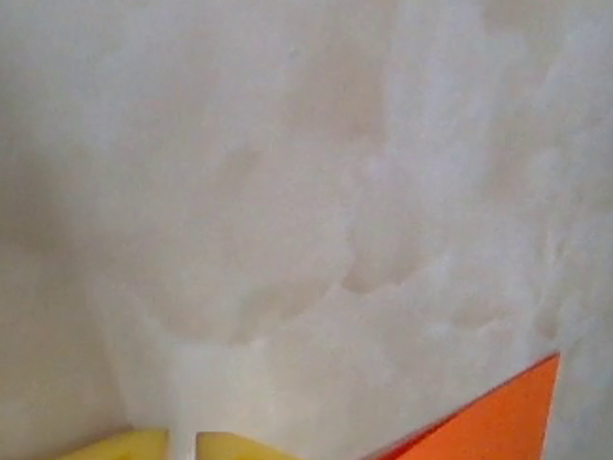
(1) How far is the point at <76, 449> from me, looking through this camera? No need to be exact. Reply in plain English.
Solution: The distance from the camera to the point at <76, 449> comes out to 8 cm.
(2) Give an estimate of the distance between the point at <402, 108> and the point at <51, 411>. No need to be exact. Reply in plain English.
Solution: A string stretched from the point at <402, 108> to the point at <51, 411> would measure 7 cm.
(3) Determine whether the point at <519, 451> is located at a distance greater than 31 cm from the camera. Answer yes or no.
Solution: No
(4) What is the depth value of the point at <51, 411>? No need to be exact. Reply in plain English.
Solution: The depth of the point at <51, 411> is 8 cm.
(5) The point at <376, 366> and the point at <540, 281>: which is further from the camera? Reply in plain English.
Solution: Of the point at <376, 366> and the point at <540, 281>, the one with the larger depth is the point at <540, 281>.
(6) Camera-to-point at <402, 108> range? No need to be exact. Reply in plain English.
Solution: Relative to the camera, the point at <402, 108> sits at a depth of 12 cm.
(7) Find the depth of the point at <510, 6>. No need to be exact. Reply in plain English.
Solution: From the look of it, the point at <510, 6> is 13 cm from the camera.
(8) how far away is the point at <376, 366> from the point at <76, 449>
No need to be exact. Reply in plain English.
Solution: The direct distance between the point at <76, 449> and the point at <376, 366> works out to 6 cm.
